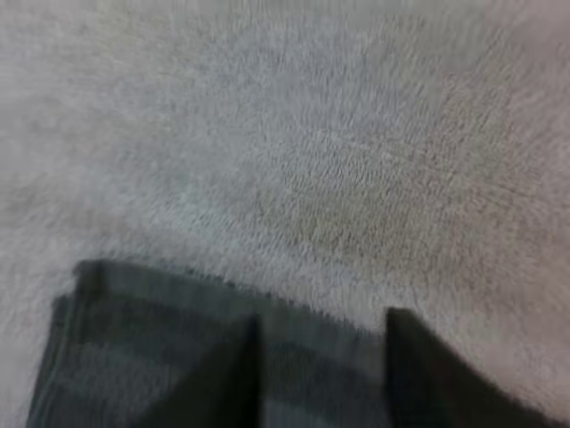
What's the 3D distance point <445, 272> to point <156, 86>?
roughly 18.0 cm
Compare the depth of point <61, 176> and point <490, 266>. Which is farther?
My answer is point <61, 176>.
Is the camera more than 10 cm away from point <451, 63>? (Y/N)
Y.
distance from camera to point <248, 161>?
About 28.3 cm.
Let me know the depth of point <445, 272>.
Its depth is about 26.2 cm.
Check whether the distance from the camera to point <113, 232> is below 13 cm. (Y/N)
N.
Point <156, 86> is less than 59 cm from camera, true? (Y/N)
Y.
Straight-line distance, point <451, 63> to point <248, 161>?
Estimated: 11.3 cm.
